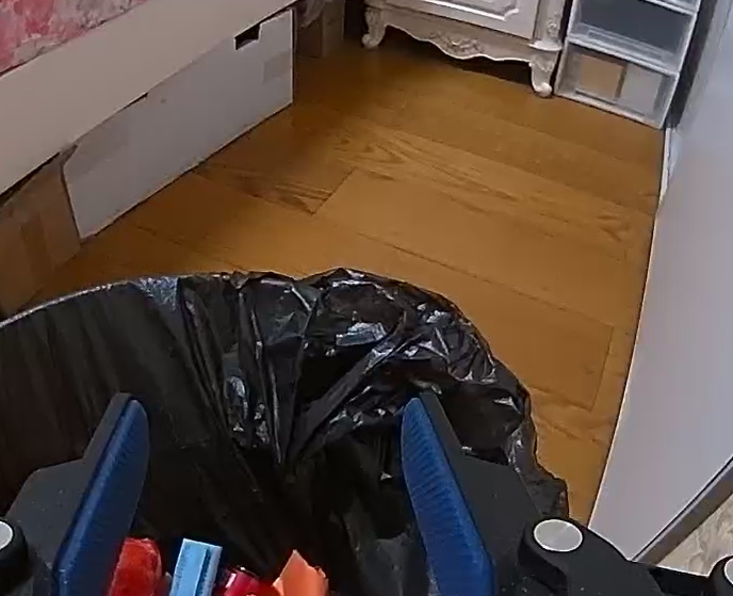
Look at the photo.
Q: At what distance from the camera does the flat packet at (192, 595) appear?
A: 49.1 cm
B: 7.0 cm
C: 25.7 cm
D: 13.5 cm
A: C
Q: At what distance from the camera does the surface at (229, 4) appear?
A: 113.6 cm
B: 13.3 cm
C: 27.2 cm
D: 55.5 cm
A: A
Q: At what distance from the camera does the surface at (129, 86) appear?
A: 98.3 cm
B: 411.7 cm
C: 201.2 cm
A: A
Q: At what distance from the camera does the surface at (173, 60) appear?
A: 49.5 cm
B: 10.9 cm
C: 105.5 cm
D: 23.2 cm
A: C
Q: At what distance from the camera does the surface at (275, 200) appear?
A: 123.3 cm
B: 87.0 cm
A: A
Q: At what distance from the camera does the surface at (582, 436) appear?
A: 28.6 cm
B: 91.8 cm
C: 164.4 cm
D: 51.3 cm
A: B
